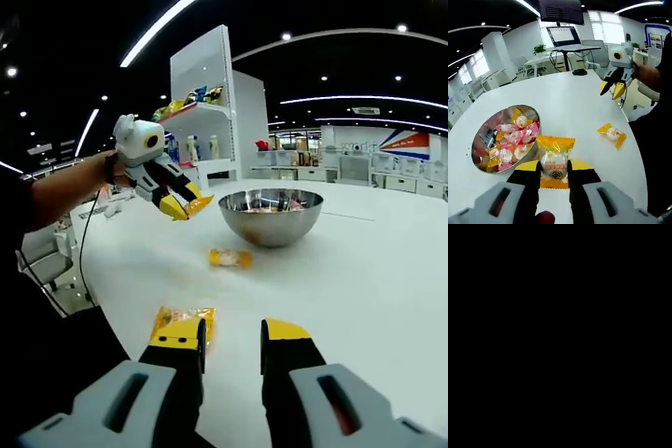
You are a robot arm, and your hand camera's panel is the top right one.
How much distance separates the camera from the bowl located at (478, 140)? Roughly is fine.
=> I'd say 192 mm.
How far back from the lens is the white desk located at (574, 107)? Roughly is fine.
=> 353 mm.
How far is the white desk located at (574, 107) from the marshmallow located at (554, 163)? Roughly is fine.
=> Close to 270 mm.
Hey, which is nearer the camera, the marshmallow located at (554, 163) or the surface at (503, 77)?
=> The nearer one is the marshmallow located at (554, 163).
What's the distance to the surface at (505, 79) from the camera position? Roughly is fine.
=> It's 3254 mm away.
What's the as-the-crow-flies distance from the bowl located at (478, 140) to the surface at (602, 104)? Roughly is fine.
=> The distance is about 413 mm.
